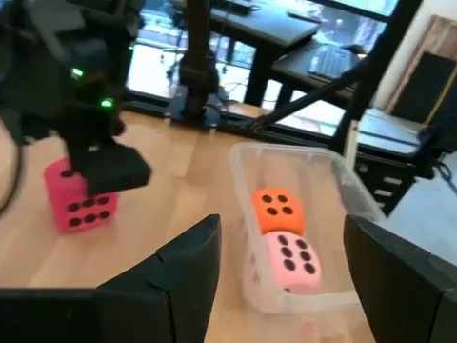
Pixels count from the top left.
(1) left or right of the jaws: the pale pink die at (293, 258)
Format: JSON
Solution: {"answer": "right"}
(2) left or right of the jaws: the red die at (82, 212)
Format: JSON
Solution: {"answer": "left"}
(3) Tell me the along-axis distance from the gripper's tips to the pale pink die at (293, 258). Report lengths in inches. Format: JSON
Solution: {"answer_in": 9.4}
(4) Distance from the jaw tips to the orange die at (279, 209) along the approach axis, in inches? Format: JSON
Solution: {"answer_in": 12.8}
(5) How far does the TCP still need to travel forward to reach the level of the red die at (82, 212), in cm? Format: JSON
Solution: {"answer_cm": 30.5}
